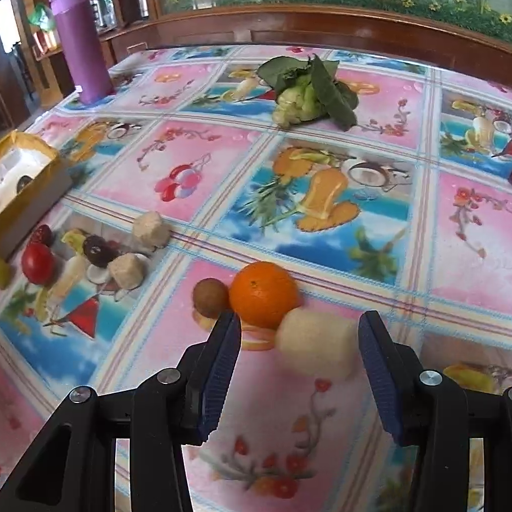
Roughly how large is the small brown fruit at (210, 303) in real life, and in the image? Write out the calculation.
Actual size ~ 2.2 cm
Edge pixels: (208, 278), (212, 318)
Apparent size = sqrt((212 - 208)**2 + (318 - 278)**2) = 40 px
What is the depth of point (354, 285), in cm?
17.8
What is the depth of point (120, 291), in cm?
17.6
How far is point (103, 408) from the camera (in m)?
0.064
